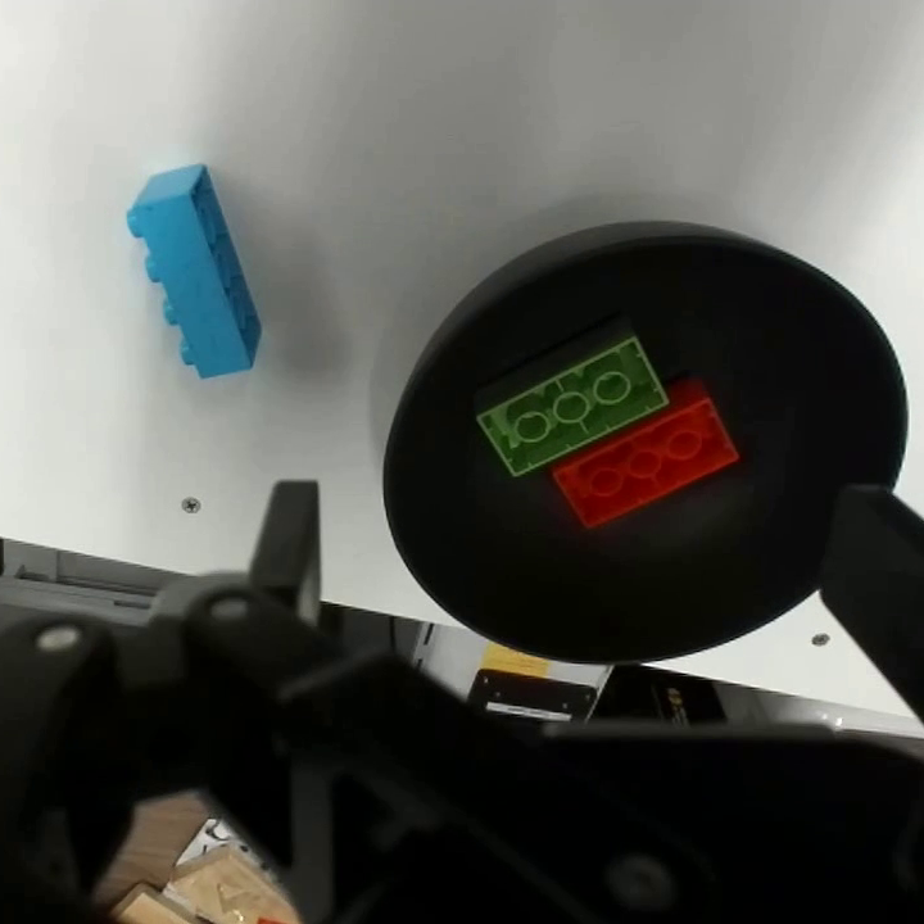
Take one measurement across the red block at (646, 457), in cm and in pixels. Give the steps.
True size ≈ 6.5 cm
Edge pixels: (568, 503), (719, 415)
Size in the image = √((719 − 568)² + (503 − 415)²) = 175 px
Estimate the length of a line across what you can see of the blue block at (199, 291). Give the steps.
True size ≈ 6.9 cm
Edge pixels: (159, 173), (228, 373)
Size in the image = √((228 − 159)² + (373 − 173)²) = 212 px
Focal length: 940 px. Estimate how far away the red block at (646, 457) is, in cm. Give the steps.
Distance = focal length × true size ÷ size in the image = 940 × 6.5 ÷ 175 = 34.9 cm
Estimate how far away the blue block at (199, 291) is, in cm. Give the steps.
Distance = focal length × true size ÷ size in the image = 940 × 6.9 ÷ 212 = 30.6 cm
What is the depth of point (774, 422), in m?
0.348
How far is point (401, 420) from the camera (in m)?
0.299
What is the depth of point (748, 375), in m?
0.342
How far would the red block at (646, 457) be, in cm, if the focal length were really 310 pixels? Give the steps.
Distance = focal length × true size ÷ size in the image = 310 × 6.5 ÷ 175 = 11.5 cm
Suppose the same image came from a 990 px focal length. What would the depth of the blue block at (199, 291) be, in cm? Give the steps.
Distance = focal length × true size ÷ size in the image = 990 × 6.9 ÷ 212 = 32.2 cm
